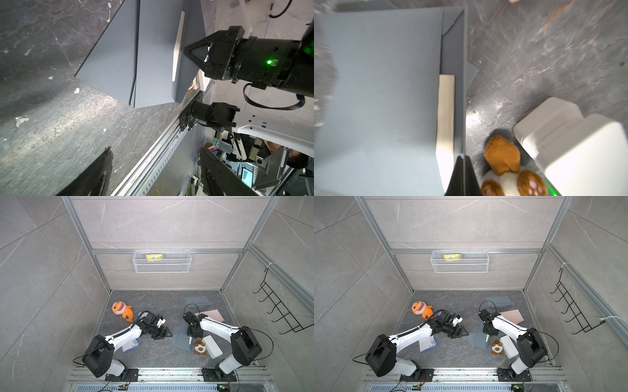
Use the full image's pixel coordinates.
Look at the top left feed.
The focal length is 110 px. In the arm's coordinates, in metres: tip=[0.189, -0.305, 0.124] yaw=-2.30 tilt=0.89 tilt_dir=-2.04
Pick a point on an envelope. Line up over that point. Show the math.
Envelope: at (152, 59)
Where the gripper would land: (99, 116)
Error right in the image: about 0.115 m
Error up in the image: about 0.079 m
Image right, in the arm's axes = (cos(yaw), sin(yaw)) = (cos(-2.30), sin(-2.30)) = (-0.666, -0.746)
Image up, in the arm's axes = (-sin(yaw), cos(yaw)) = (0.746, -0.666)
Move = error right * image right + error up * image up = 0.115 * (-0.666, -0.746) + 0.079 * (0.746, -0.666) = (-0.018, -0.138) m
Target = tip + move = (0.189, -0.305) + (-0.018, -0.138) = (0.171, -0.443) m
Length of the move = sqrt((-0.018)^2 + (-0.138)^2) = 0.139 m
Lined up before moving (within 0.02 m)? 0.139 >= 0.02, so no
